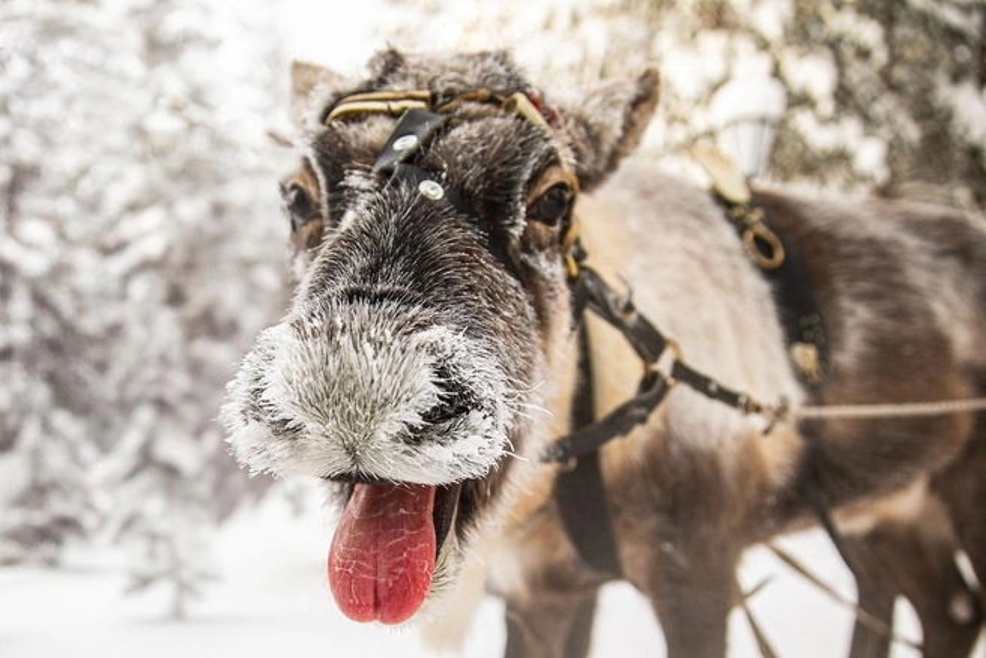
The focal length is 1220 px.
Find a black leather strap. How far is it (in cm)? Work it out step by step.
Position in the image: (588, 484)
Endpoints: (579, 328), (594, 568)
Size in pixels = sqrt((594 - 579)^2 + (568 - 328)^2) = 240 px
True size ≈ 20.6 cm
Distance = focal length * true size / size in pixels = 1220 * 20.6 / 240 = 104.7 cm
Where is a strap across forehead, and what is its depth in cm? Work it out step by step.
Position in the image: (421, 134)
Endpoints: (343, 98), (574, 188)
Size in pixels = sqrt((574 - 343)^2 + (188 - 98)^2) = 248 px
True size ≈ 18.1 cm
Distance = focal length * true size / size in pixels = 1220 * 18.1 / 248 = 89.0 cm
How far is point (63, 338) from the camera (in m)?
1.030
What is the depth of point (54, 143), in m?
0.988
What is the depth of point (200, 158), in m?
1.185
